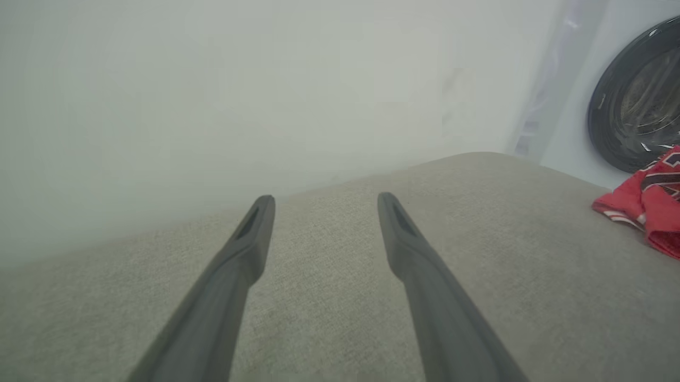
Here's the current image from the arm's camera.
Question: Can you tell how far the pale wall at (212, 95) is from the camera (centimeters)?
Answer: approx. 39.4 centimeters

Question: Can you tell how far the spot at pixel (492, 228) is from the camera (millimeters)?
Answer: approx. 271 millimeters

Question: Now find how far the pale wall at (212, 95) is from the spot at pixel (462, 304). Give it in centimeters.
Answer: approx. 42.7 centimeters

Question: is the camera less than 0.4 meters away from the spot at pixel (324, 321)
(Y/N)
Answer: Y

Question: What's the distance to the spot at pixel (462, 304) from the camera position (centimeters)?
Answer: approx. 6.3 centimeters

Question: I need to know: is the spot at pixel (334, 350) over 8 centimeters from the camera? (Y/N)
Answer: Y

